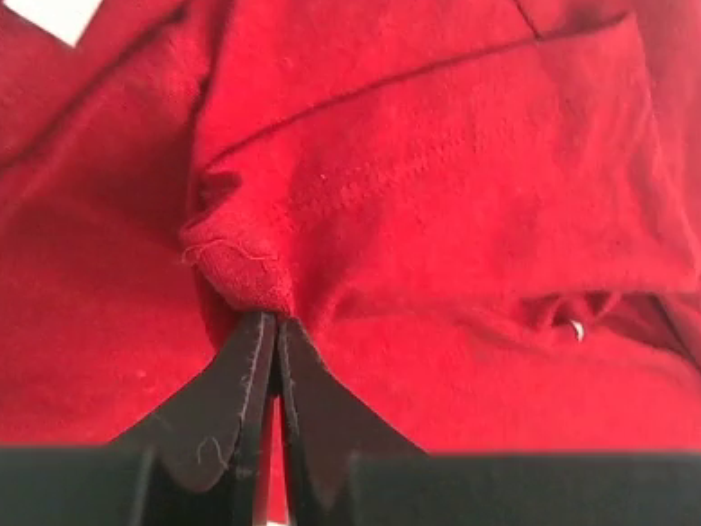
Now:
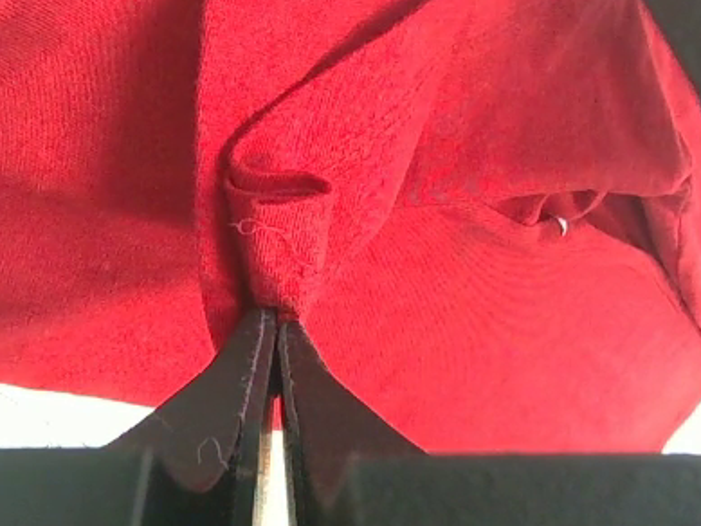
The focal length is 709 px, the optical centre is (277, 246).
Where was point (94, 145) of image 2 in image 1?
[131, 271]
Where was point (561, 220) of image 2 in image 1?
[576, 324]
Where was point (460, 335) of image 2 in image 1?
[485, 436]
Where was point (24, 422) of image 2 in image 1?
hidden
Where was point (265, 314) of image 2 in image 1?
on the gripper
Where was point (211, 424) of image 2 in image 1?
on the gripper
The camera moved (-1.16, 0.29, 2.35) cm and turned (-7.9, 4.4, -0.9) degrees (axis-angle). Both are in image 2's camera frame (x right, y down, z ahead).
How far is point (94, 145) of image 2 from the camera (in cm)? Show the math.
Match in image 1: (131, 271)
Lens distortion: small
Corrected for the turn = (131, 271) rotated by (7.9, -4.4, 0.9) degrees = (73, 170)
Disparity in y = 170 - 145 = 25 px
Pixels from centre = 170 - 246 = -76 px
Depth = (focal length * move down - pixels from centre * move ahead) / disparity = (709 * 0.29 - (-76) * 2.35) / 25 = (205.61 - (-178.6)) / 25 = 384.21 / 25 = 15.4 cm
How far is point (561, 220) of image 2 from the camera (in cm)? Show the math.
Match in image 1: (576, 324)
Lens distortion: small
Corrected for the turn = (576, 324) rotated by (7.9, -4.4, 0.9) degrees = (512, 229)
Disparity in x = 512 - 561 = -49 px
Pixels from centre = 512 - 277 = 235 px
Depth = (focal length * move right - pixels from centre * move ahead) / disparity = (709 * (-1.16) - 235 * 2.35) / (-49) = (-822.44 - 552.25) / (-49) = -1374.69 / (-49) = 28.1 cm
